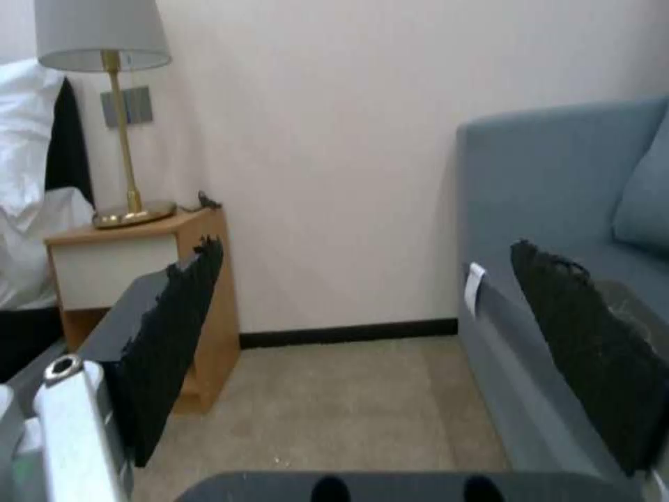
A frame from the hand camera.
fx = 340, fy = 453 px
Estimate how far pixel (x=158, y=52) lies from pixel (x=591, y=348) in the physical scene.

112.6 cm.

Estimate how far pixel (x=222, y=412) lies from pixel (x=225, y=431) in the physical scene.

7.6 cm.

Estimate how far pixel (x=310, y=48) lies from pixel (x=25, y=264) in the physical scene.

96.0 cm.

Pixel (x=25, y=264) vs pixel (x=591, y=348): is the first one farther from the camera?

Yes.

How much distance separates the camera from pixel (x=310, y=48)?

111.9 cm.

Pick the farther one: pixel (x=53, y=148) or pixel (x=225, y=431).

Pixel (x=53, y=148).

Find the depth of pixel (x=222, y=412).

101.0 cm.

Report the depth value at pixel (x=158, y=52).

95.4 cm.

